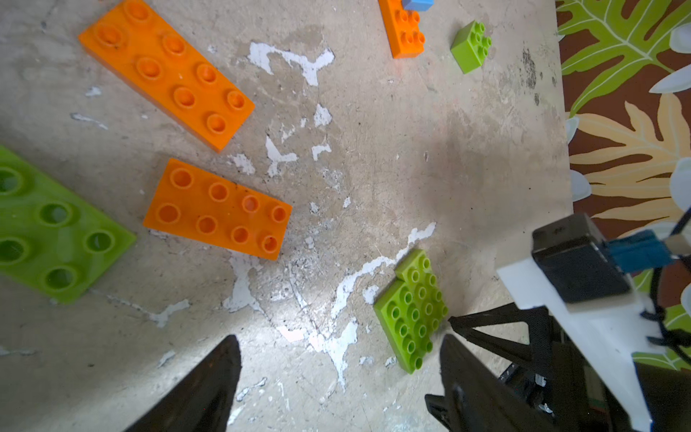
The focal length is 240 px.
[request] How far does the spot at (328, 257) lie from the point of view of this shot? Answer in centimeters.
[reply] About 16.8 centimeters
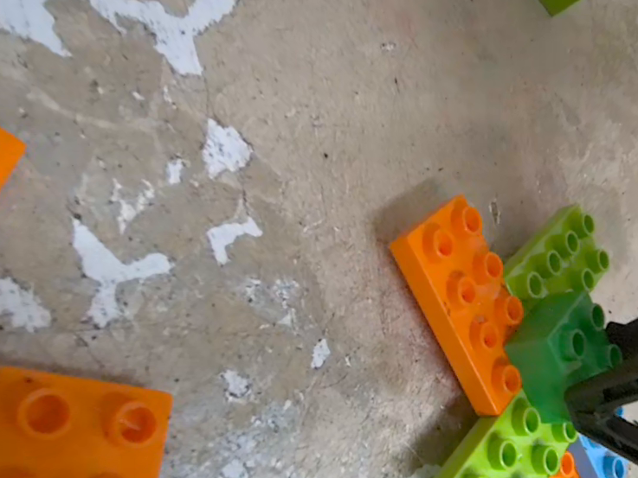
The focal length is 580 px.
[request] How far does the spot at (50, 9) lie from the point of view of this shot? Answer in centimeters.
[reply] About 15.9 centimeters
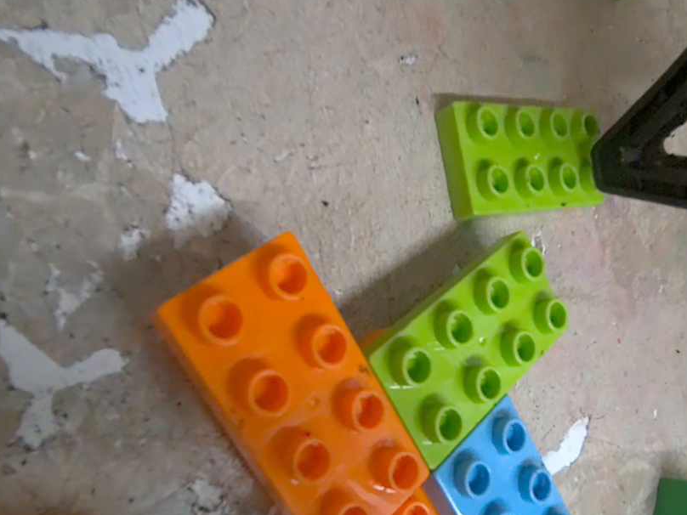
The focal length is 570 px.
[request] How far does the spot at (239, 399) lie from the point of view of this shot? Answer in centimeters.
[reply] About 11.7 centimeters
